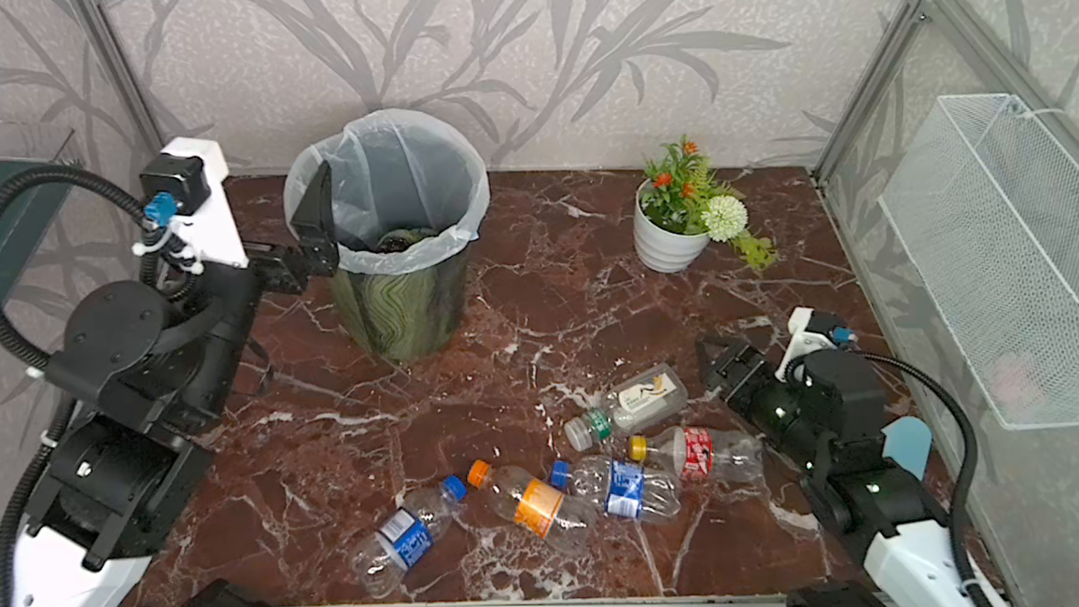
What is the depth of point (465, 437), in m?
0.923
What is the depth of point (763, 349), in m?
1.009
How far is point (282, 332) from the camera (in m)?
1.038
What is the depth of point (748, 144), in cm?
123.6
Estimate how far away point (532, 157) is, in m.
1.254
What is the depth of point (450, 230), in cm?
80.4
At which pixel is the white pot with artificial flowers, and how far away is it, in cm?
(682, 204), 99.5 cm
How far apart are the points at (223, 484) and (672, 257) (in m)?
0.704
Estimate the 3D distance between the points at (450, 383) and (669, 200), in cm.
41.1
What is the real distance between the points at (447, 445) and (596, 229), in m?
0.450
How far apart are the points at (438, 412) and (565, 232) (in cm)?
38.1
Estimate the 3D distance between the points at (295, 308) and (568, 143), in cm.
55.2
